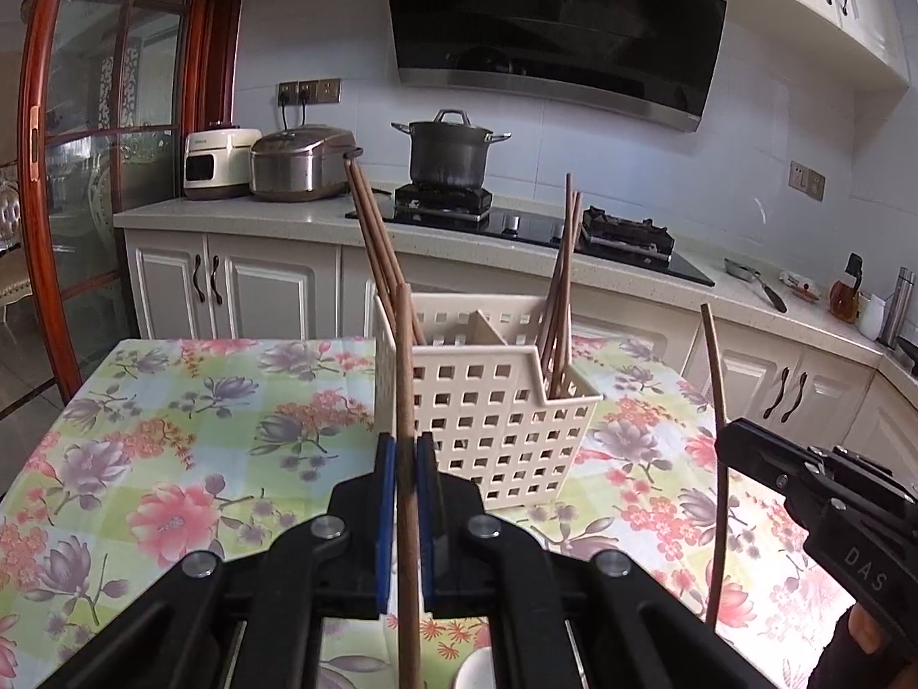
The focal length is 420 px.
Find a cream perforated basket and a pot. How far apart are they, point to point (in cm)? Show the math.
Cream perforated basket: pixel (488, 413), depth ≈ 24.8 cm
Pot: pixel (447, 151), depth ≈ 89.0 cm
Gap in the image plane ≈ 49.0 cm
Depth gap = 89.0 - 24.8 = 64.2 cm
Distance = √(gap in the image plane² + depth gap²) = √(49.0² + 64.2²) = 80.8 cm
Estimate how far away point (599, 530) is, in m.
0.28
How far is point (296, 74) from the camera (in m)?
1.24
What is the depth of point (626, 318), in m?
0.71
